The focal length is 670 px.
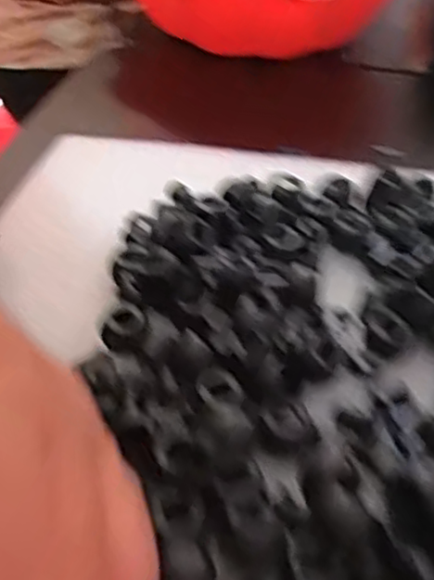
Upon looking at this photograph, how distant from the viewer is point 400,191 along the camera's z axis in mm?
286

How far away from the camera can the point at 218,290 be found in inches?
9.59

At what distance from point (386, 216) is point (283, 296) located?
6.7 centimetres

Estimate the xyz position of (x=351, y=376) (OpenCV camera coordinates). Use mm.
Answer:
(46, 29, 228)

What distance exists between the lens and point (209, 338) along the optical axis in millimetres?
223

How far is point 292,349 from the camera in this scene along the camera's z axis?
22.3 cm

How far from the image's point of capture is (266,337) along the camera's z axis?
8.80 inches

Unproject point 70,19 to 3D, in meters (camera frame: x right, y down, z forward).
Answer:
(-0.168, -0.308, 0.744)

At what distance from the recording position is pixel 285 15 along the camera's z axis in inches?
15.02

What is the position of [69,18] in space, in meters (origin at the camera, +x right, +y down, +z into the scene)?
(-0.169, -0.310, 0.743)

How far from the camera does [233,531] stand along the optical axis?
0.577 feet

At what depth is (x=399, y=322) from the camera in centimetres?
23.4

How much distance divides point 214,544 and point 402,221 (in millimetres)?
161

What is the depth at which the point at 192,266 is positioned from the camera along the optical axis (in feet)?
0.809
